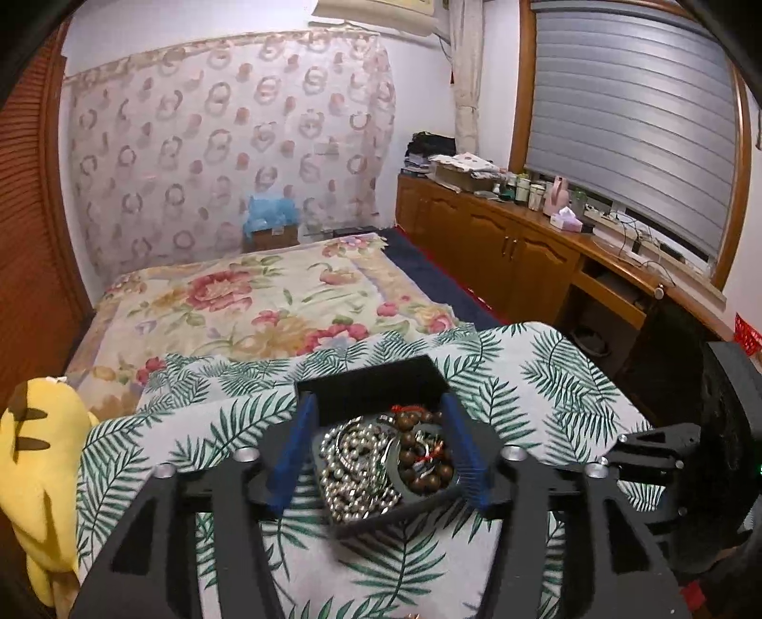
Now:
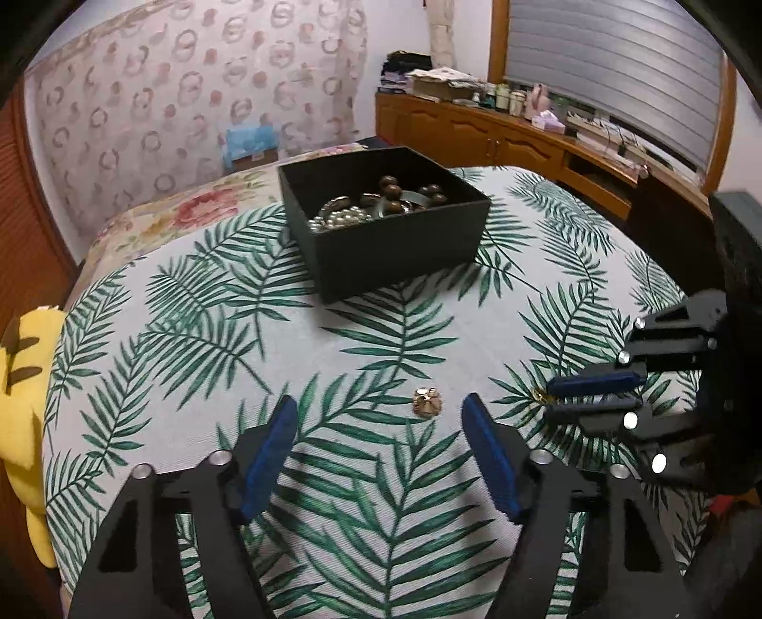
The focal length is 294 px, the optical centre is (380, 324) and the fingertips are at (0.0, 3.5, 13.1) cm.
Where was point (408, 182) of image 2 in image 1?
[426, 392]
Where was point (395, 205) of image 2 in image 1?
[409, 456]
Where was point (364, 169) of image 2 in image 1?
[382, 386]
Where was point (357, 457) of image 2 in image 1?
out of view
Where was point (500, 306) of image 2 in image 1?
[486, 541]
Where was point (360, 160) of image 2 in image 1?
[379, 377]
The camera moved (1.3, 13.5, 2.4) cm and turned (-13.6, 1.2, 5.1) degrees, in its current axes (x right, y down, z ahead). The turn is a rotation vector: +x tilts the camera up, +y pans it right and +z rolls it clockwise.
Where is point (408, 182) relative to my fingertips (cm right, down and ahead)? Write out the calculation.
Same point in image 1: (426, 392)
Lens distortion: too large to triangulate
Depth by eye ≈ 26.4 cm
Right of the camera ≈ 2.8 cm
Down from the camera ≈ -14.0 cm
Offset = (right, down, depth) - fingertips = (2.8, -14.0, 26.4) - (0.0, 3.5, 13.1) = (2.8, -17.5, 13.3) cm
Between the fingers? no
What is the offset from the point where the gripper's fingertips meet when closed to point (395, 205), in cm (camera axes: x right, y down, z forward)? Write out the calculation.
Same point in image 1: (409, 456)
Lens distortion: too large to triangulate
Depth by eye ≈ 20.4 cm
Right of the camera ≈ 1.1 cm
Down from the camera ≈ -8.7 cm
Offset = (right, down, depth) - fingertips = (1.1, -8.7, 20.4) - (0.0, 3.5, 13.1) = (1.1, -12.2, 7.3) cm
Between the fingers? no
